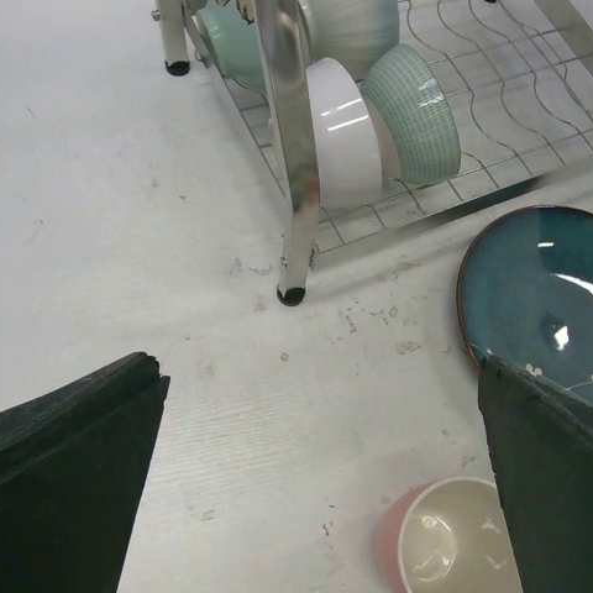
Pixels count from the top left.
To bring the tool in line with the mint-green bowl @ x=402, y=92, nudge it right.
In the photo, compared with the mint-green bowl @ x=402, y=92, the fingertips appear lower.
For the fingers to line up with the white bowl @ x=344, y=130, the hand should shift 0.8 centimeters right.
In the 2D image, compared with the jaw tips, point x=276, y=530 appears lower.
